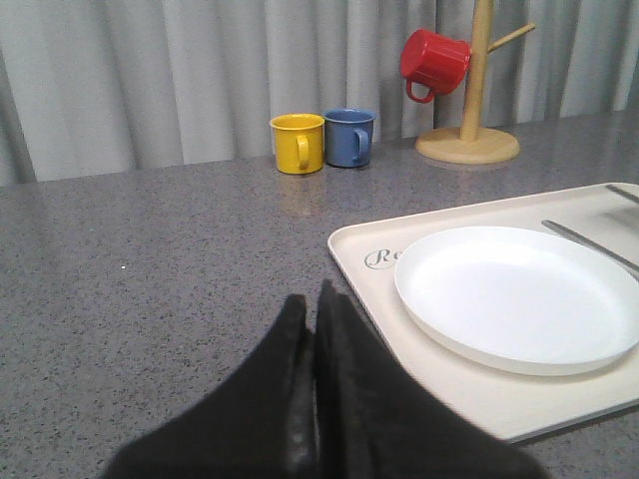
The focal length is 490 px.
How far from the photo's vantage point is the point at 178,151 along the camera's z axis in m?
0.740

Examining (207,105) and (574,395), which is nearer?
(574,395)

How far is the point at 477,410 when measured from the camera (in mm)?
303

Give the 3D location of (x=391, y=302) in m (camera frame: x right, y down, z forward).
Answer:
(0.059, 0.071, 0.406)

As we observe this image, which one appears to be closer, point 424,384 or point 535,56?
point 424,384

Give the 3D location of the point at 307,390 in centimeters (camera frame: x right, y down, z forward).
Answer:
(-0.2, 3.1, 8.7)

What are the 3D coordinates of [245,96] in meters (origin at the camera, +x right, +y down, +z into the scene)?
(-0.113, -0.182, 0.735)

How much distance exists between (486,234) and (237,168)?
38.9 centimetres

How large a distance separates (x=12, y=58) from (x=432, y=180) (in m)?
0.560

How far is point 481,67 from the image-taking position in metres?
0.692

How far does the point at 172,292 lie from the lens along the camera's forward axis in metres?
0.433

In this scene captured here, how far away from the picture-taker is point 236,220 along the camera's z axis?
563 mm

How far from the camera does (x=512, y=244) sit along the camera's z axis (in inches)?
18.20

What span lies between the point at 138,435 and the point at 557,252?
0.368 metres

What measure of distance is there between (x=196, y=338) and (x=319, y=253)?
0.508 feet

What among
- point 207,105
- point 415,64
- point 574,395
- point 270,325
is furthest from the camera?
point 207,105

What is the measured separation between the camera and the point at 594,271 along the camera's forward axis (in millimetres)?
413

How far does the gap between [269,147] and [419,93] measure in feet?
0.813

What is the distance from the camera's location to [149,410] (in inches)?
12.38

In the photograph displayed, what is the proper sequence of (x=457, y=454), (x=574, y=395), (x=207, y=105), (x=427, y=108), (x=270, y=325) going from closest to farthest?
(x=457, y=454), (x=574, y=395), (x=270, y=325), (x=207, y=105), (x=427, y=108)

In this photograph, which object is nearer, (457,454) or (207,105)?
(457,454)

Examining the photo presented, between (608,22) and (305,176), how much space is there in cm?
58.8

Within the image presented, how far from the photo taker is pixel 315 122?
2.287 ft
